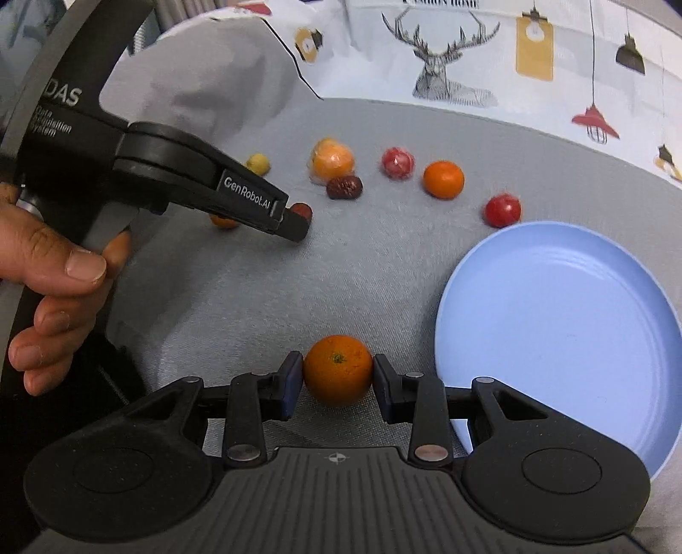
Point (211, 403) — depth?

8.5 centimeters.

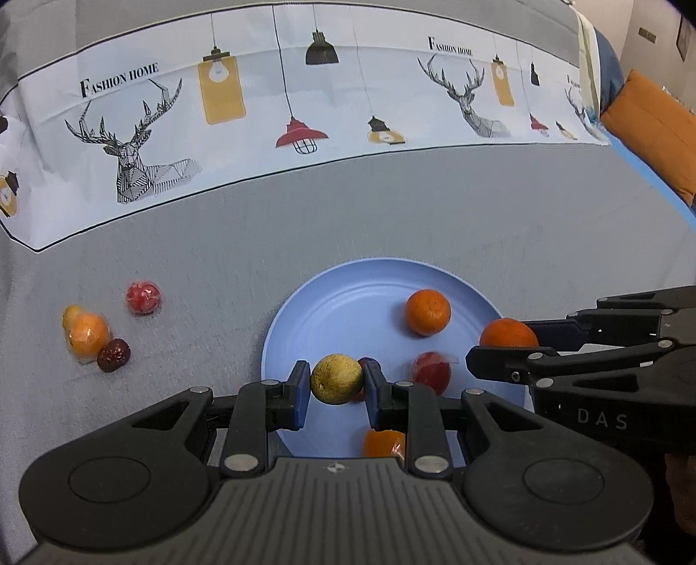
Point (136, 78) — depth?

33.3 centimeters.

